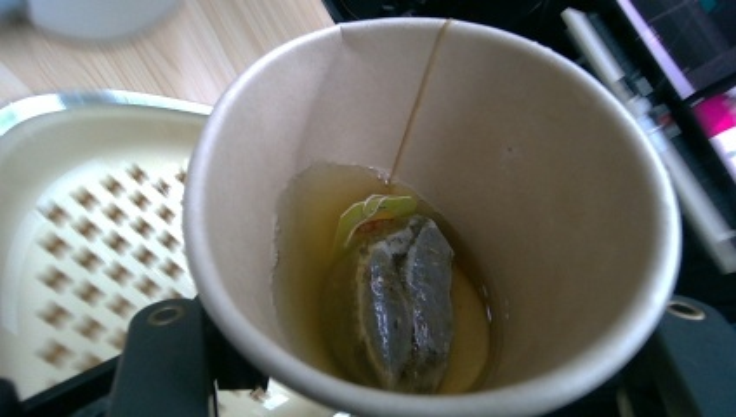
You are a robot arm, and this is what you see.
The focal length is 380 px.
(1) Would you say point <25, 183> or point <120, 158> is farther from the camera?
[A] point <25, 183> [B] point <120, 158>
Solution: [B] point <120, 158>
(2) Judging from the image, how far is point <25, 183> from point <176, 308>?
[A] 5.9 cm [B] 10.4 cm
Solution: [B] 10.4 cm
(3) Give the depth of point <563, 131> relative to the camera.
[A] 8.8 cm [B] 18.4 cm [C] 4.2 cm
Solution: [A] 8.8 cm
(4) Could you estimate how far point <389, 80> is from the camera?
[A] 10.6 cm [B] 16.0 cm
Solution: [A] 10.6 cm
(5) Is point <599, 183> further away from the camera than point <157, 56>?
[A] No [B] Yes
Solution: [A] No
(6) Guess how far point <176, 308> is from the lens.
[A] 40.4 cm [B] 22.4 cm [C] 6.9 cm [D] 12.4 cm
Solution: [C] 6.9 cm
